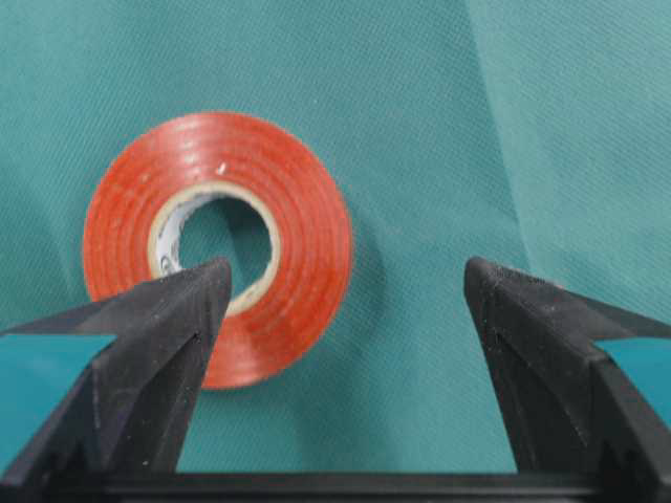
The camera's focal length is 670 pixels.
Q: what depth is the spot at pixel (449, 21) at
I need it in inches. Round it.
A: 8
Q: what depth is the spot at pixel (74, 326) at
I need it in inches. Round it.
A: 4
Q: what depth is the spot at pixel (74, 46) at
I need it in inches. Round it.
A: 8
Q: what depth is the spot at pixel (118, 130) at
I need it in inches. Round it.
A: 8
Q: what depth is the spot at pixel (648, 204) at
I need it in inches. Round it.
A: 7
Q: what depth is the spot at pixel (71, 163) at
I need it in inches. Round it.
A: 8
